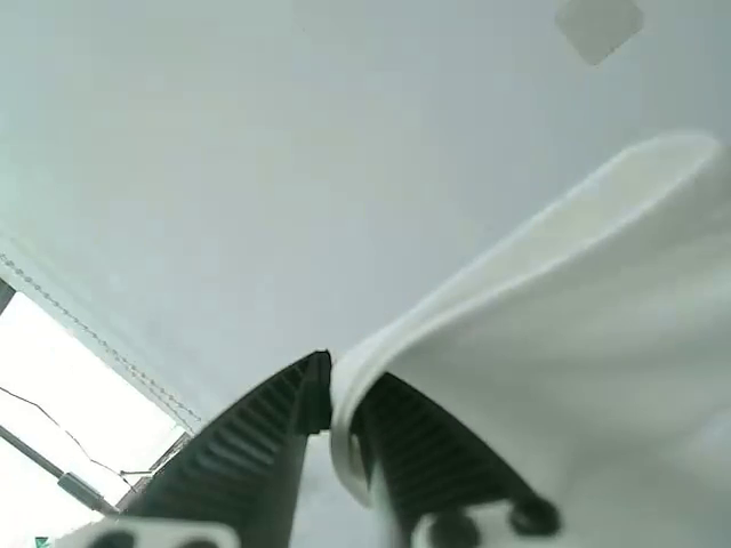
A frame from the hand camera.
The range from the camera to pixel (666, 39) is 0.502 m.
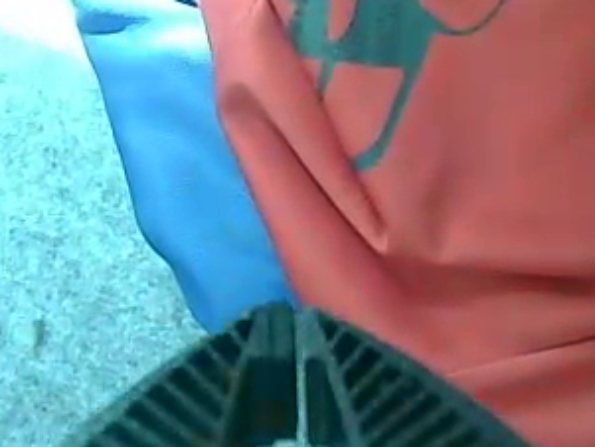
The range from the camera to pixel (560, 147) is 0.212 m.
